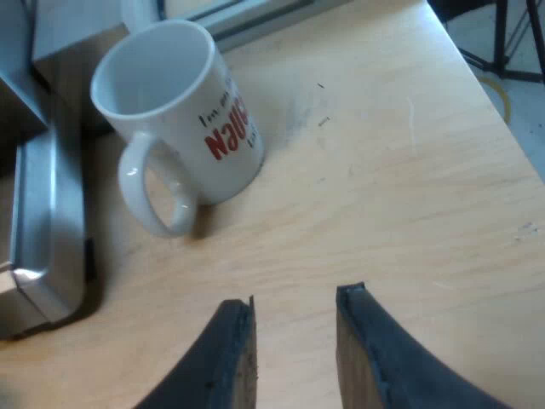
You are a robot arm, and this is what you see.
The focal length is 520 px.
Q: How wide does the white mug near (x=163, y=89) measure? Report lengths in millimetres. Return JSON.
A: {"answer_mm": 83}
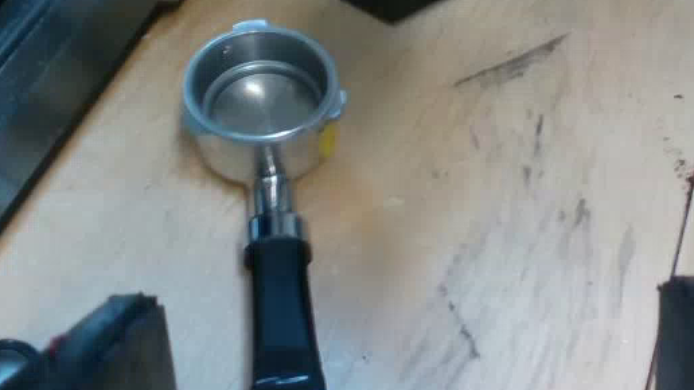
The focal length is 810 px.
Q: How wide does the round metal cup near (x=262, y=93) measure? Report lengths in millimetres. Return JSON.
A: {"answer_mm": 59}
